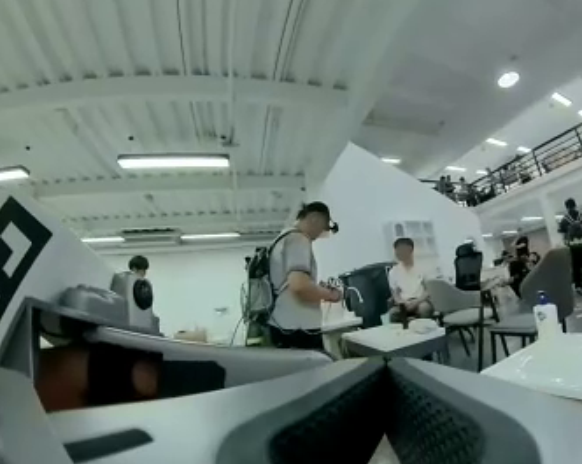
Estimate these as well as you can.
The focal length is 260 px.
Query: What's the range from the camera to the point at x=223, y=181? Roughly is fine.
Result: 408 cm
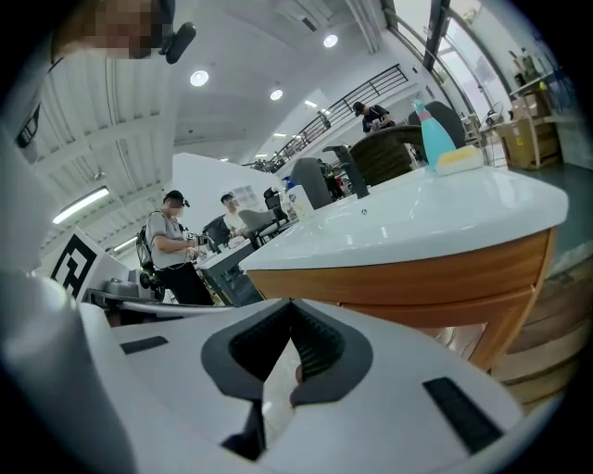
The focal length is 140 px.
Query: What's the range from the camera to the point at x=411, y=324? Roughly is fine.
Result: 14 cm
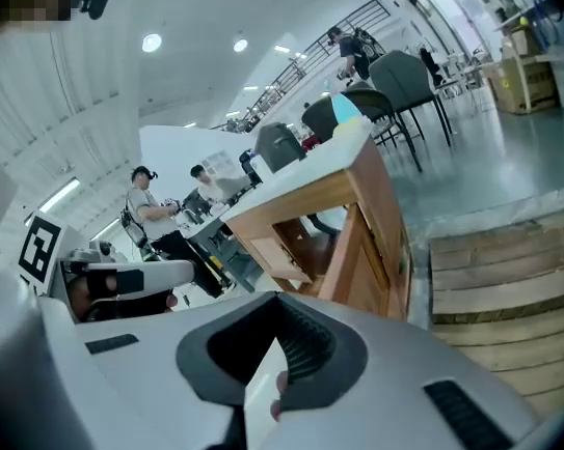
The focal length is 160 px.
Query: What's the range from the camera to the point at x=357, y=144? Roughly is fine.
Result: 29 cm
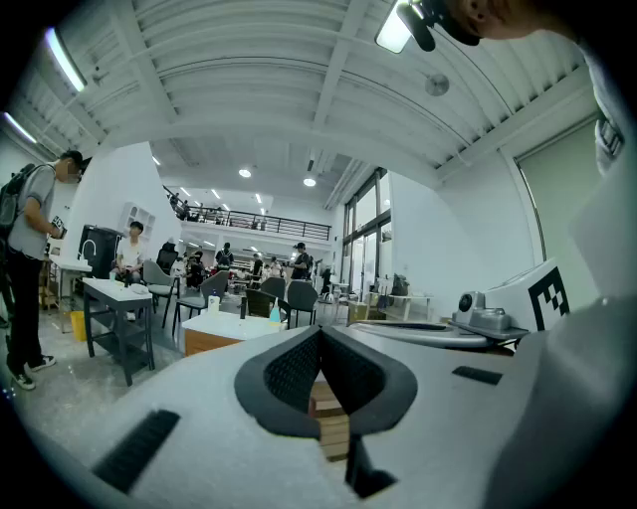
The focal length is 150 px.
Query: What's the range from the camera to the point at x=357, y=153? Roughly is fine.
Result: 159 cm
